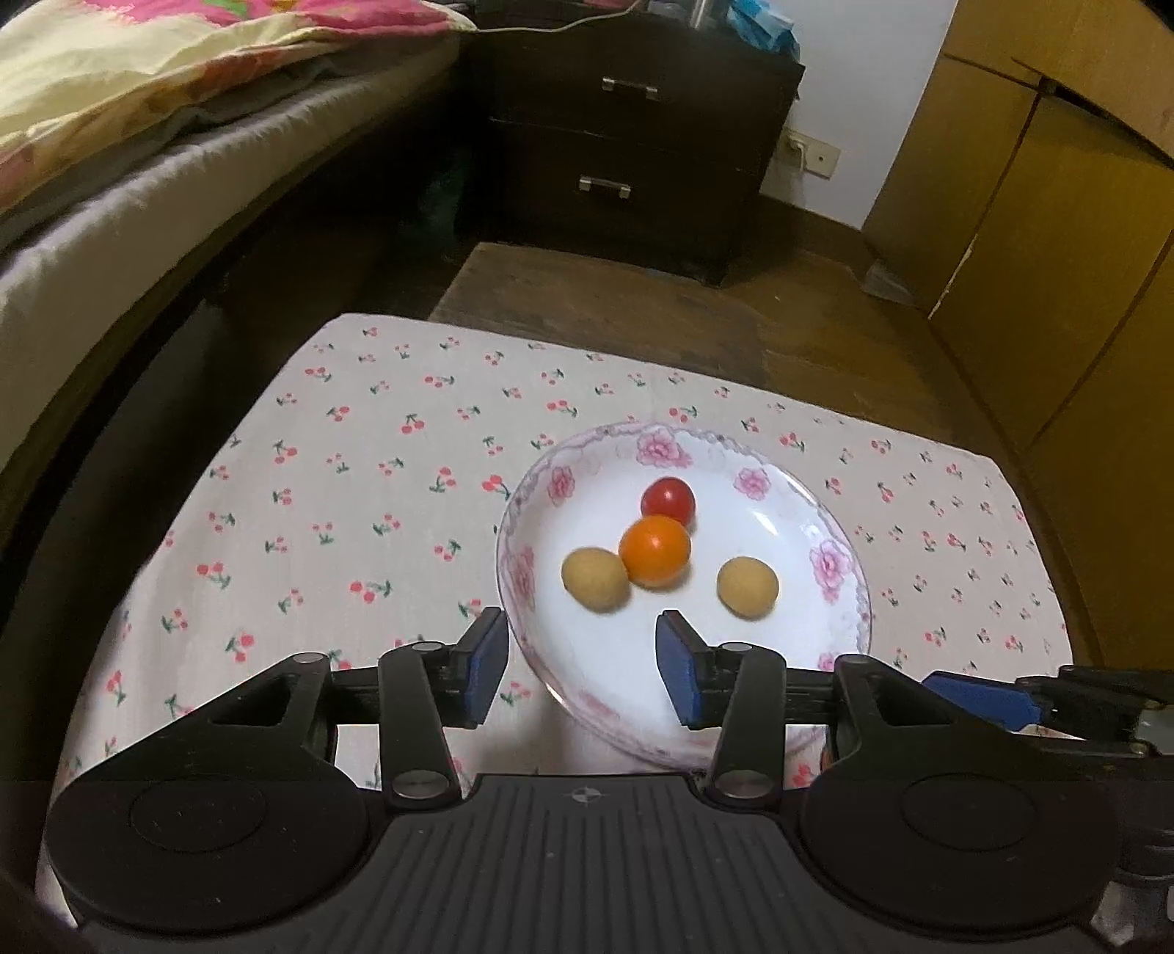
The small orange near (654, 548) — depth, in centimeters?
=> 24.6 centimeters
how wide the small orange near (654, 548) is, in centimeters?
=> 3.3 centimeters
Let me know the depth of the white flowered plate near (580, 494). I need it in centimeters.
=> 27.9 centimeters
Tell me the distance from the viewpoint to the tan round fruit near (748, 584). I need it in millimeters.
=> 252 millimeters
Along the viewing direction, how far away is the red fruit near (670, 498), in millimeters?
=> 270 millimeters
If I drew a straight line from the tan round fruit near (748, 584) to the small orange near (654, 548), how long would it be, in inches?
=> 2.0 inches
